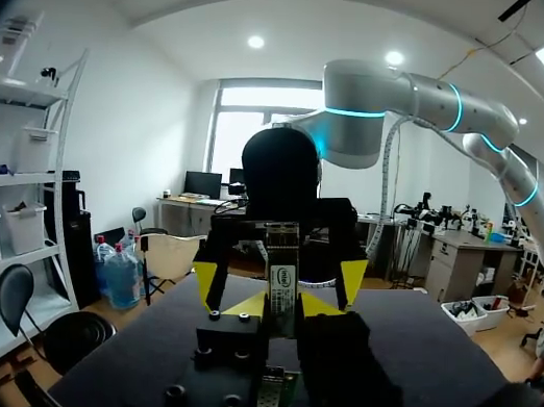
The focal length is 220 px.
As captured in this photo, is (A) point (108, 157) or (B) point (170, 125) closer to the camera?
(A) point (108, 157)

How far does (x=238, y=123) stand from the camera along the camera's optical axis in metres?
3.12

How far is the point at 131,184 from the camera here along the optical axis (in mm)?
2087

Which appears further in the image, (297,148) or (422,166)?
(422,166)

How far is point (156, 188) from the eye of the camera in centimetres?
252.9

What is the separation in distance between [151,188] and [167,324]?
251.1 cm

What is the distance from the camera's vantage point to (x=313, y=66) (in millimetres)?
2362

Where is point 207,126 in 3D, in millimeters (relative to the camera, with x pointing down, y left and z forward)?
(-1175, 981, 3099)

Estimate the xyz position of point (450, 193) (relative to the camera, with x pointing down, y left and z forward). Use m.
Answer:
(-0.170, -2.462, 2.291)

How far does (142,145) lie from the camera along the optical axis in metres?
2.16

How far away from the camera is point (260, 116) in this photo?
3.05 metres

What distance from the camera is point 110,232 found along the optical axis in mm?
1778

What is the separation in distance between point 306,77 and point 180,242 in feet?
8.82

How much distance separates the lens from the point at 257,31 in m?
1.76

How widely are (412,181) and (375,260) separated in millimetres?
1195

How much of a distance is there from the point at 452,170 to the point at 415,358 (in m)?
3.15

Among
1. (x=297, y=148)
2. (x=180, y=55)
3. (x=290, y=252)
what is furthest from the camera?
(x=180, y=55)

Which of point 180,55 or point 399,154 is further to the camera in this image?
point 399,154

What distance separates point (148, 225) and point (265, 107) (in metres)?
2.28

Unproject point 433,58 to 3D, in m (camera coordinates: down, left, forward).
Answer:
(-1.574, -1.675, 1.462)

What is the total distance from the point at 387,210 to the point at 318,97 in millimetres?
1866

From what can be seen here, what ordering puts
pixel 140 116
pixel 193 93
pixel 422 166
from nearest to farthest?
1. pixel 140 116
2. pixel 422 166
3. pixel 193 93

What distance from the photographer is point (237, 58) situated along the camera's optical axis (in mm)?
2342
